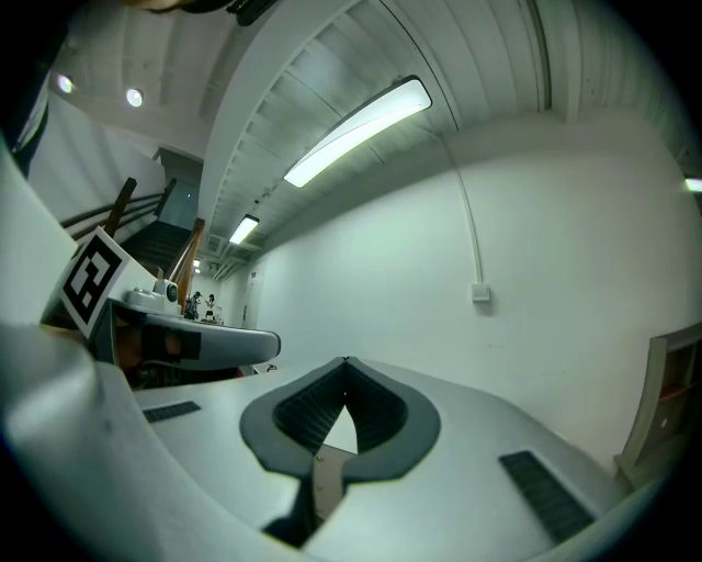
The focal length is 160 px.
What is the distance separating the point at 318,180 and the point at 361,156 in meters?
0.568

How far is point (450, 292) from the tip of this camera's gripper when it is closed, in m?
0.889

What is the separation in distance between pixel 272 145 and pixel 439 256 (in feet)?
5.445

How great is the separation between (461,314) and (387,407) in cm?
88.6

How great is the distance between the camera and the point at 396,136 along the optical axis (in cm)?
106.9

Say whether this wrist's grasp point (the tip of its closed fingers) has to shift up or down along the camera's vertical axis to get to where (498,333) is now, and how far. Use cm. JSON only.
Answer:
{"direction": "down", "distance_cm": 21.4}

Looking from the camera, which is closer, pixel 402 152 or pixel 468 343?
pixel 468 343

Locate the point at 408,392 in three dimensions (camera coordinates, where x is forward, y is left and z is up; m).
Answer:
(0.062, -0.027, -0.052)

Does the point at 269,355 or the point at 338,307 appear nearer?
the point at 269,355

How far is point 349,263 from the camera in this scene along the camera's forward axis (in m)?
1.364

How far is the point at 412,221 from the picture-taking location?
3.424 ft

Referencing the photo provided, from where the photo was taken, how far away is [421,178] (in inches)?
41.51

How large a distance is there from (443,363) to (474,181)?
3.551ft

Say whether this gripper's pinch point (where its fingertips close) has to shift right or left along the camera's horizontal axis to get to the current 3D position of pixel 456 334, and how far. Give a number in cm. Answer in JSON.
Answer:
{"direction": "right", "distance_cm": 56.0}

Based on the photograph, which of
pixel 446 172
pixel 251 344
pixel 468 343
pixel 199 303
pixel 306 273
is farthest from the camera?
pixel 199 303

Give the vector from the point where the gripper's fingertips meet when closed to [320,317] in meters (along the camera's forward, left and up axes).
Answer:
(1.361, 0.250, -0.322)

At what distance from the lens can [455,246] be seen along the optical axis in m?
0.828

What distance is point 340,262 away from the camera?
56.76 inches

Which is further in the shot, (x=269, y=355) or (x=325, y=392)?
(x=269, y=355)

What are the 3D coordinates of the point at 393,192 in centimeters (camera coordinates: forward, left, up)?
(120.9, -35.3, 67.2)

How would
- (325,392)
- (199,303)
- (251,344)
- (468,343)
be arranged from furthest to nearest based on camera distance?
(199,303), (468,343), (251,344), (325,392)

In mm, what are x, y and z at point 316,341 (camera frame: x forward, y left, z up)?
(1435, 298, -597)

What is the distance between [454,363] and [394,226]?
3.089ft

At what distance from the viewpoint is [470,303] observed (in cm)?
72.3

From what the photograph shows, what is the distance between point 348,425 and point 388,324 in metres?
0.623

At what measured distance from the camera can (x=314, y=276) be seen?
5.493ft

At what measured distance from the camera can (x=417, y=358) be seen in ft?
2.746
